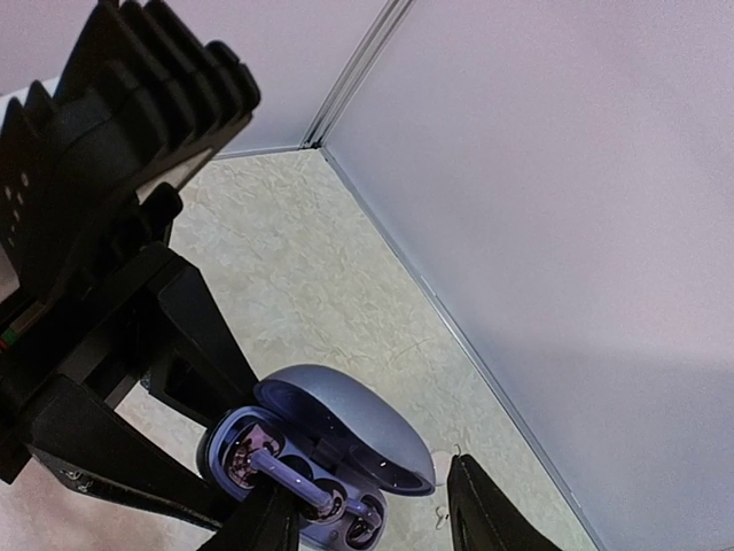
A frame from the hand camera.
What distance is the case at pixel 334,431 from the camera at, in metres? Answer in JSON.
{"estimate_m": 0.099}
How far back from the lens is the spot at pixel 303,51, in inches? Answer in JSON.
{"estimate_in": 22.6}
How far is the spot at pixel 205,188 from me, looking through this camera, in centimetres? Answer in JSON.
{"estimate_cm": 55.9}
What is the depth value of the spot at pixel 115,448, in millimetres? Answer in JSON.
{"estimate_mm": 76}
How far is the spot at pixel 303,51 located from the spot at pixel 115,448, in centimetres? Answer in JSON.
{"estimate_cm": 64.9}
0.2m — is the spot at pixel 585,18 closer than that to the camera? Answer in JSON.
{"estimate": false}
